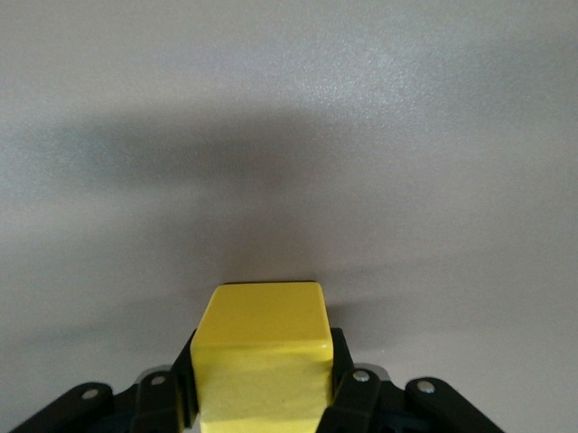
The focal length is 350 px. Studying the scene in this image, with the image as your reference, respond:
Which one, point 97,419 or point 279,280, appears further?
point 279,280

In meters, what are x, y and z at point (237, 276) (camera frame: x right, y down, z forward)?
(-0.025, 0.027, 0.161)

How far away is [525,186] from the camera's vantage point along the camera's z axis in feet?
0.499

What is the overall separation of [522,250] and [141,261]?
6.88 inches

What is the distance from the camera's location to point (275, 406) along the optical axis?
0.397 ft

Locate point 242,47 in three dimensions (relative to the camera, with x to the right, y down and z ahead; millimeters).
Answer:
(-19, -67, 136)

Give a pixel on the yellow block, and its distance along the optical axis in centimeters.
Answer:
(263, 356), 11.6 centimeters

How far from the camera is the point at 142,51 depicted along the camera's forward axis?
0.444 feet

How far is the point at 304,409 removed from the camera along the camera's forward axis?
122 mm

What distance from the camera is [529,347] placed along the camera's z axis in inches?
6.83

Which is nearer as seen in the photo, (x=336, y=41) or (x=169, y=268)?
(x=336, y=41)

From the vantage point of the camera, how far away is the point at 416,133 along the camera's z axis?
0.477ft

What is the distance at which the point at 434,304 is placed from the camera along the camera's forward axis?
16.6 centimetres

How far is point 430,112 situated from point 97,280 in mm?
164

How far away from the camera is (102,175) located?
147 mm

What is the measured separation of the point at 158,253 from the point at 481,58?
15.9cm

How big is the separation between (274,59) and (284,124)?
0.083 feet

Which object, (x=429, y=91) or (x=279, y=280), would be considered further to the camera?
(x=279, y=280)
